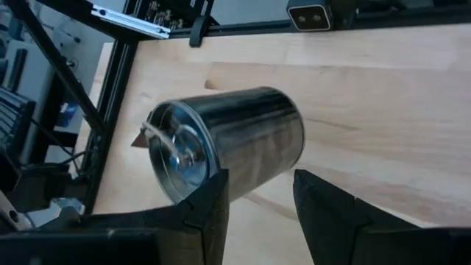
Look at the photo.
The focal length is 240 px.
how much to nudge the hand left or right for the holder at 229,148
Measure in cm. 1.5 cm left
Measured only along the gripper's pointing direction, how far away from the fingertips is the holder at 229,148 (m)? 0.025 m
